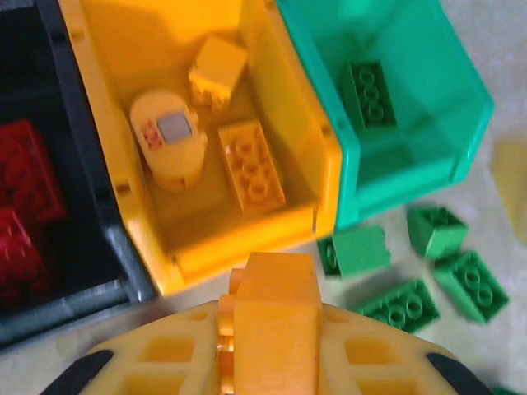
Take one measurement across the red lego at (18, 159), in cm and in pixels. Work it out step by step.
Real size: about 6.7 cm
Edges: (6, 124), (39, 222)
Apparent size = sqrt((39 - 6)^2 + (222 - 124)^2) = 103 px
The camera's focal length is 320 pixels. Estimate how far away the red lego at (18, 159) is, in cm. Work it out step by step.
Depth = focal length * real size / apparent size = 320 * 6.7 / 103 = 20.8 cm
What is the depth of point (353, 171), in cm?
19.6
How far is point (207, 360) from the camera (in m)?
0.06
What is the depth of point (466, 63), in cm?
22.1
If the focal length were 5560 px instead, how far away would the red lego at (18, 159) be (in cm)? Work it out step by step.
Depth = focal length * real size / apparent size = 5560 * 6.7 / 103 = 361.7 cm
